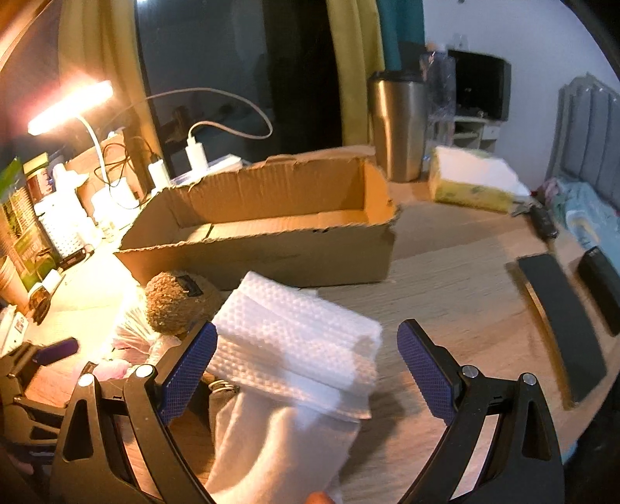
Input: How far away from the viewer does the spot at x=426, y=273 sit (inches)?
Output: 7.7 inches
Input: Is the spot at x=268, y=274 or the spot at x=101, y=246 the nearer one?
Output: the spot at x=268, y=274
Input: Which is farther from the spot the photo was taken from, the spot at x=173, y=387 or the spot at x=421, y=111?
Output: the spot at x=421, y=111
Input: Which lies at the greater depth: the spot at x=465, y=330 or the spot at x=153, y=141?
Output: the spot at x=153, y=141
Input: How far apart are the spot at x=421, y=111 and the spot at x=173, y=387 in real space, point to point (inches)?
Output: 14.1 inches
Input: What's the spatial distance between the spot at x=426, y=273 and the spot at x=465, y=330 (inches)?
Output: 2.6 inches
